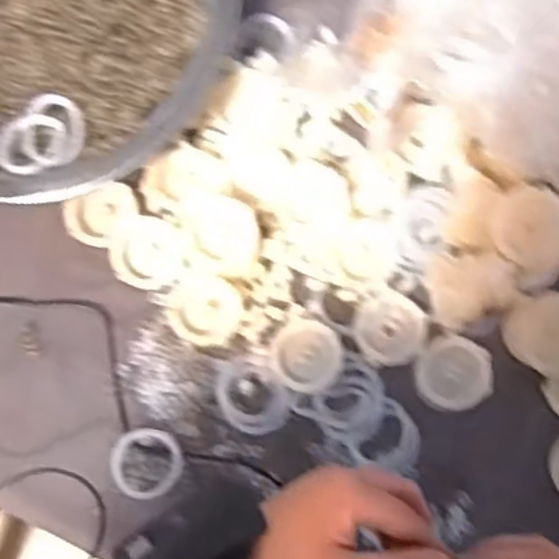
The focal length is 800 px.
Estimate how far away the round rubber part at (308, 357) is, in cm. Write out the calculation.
Opposite edges: (307, 318), (307, 396)
Physical size ≈ 6.0 cm
Apparent size = 396 - 318 = 78 px
Depth = focal length · physical size / apparent size = 800 · 6.0 / 78 = 61.5 cm
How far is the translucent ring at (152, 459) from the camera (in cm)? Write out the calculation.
Opposite edges: (109, 464), (185, 464)
Physical size ≈ 5.8 cm
Apparent size = 185 - 109 = 76 px
Depth = focal length · physical size / apparent size = 800 · 5.8 / 76 = 61.1 cm
